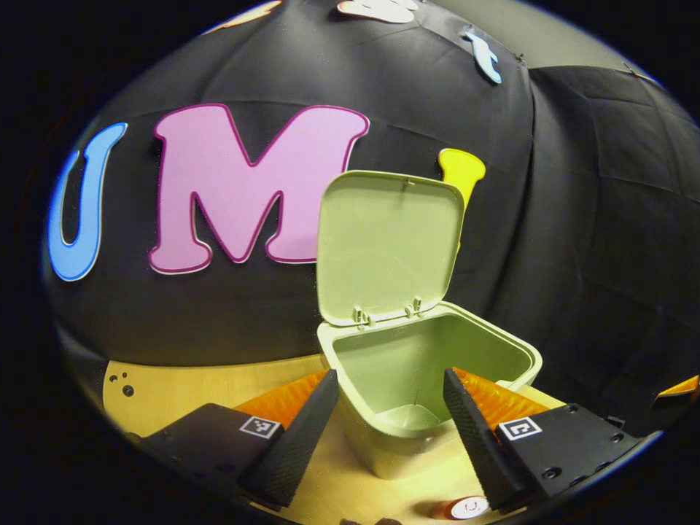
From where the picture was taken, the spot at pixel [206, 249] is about 31.6 centimetres away.
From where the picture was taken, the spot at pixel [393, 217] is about 25.2 centimetres away.
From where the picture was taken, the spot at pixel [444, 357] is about 31.5 centimetres away.
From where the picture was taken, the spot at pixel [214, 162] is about 27.1 centimetres away.
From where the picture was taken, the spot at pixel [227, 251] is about 33.2 centimetres away.
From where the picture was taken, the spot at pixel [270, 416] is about 8.3 centimetres away.
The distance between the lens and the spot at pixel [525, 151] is 55.7 centimetres.
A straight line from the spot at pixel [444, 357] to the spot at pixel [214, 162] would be 48.3 centimetres long.
